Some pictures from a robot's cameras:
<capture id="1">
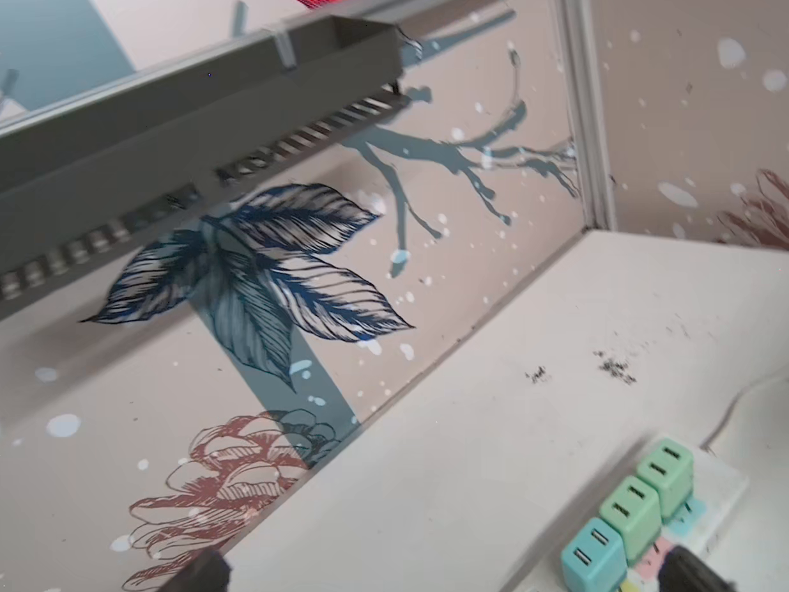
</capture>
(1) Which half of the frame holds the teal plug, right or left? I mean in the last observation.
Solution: right
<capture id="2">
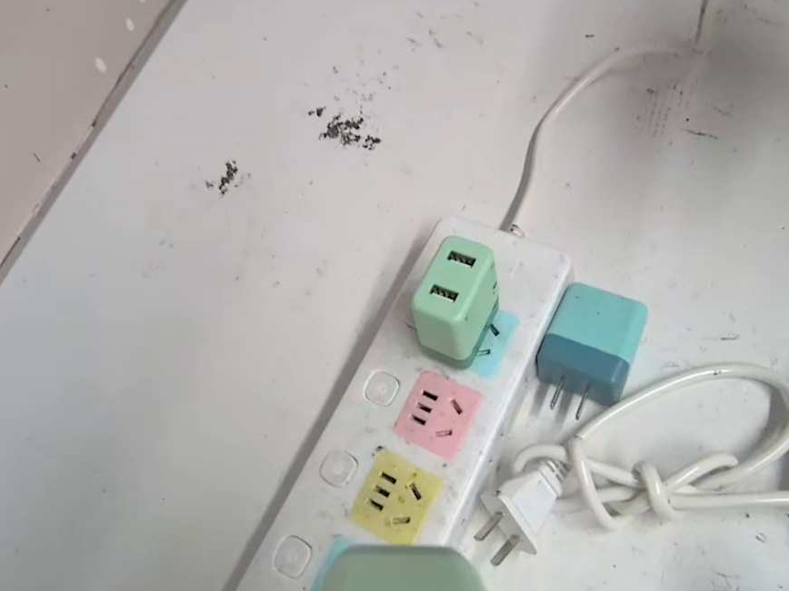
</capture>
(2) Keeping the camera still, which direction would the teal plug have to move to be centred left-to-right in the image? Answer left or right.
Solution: left
